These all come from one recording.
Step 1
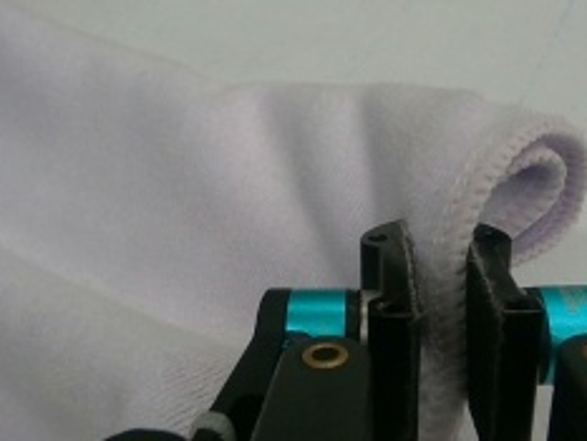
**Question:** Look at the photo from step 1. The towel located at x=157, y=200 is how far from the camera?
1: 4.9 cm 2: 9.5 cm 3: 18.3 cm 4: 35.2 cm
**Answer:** 3: 18.3 cm

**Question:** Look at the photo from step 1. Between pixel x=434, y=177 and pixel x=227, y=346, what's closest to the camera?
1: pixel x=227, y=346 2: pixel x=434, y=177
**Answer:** 2: pixel x=434, y=177

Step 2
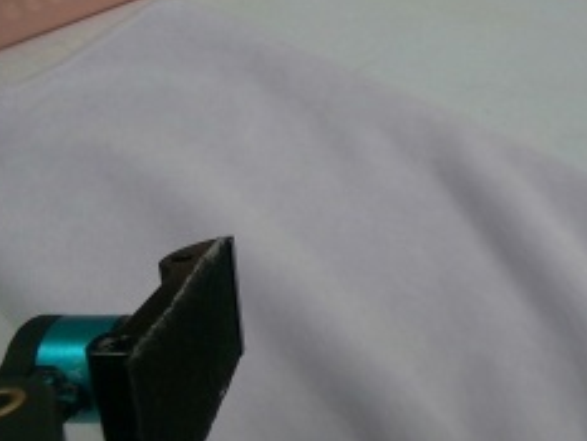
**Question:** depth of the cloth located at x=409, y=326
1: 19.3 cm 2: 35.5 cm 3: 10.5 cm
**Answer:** 1: 19.3 cm

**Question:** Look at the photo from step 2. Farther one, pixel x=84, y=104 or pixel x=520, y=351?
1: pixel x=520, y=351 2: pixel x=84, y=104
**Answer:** 2: pixel x=84, y=104

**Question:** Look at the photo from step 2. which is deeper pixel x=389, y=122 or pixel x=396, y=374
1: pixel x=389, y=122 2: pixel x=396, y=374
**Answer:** 1: pixel x=389, y=122

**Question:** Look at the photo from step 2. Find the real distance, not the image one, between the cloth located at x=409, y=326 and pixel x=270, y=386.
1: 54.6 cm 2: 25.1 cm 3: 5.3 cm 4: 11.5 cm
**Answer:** 3: 5.3 cm

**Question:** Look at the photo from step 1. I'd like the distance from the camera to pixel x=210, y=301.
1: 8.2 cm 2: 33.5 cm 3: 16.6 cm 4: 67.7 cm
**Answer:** 3: 16.6 cm

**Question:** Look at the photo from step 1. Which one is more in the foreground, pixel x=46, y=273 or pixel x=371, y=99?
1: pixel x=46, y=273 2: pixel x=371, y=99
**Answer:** 2: pixel x=371, y=99

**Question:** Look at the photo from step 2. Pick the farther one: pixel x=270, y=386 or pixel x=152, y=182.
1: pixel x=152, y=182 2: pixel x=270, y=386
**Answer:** 1: pixel x=152, y=182

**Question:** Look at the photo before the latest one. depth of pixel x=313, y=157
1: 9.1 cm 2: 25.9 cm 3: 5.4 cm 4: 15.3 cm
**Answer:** 4: 15.3 cm

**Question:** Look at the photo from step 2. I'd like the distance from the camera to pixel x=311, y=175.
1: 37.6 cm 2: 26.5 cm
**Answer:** 2: 26.5 cm

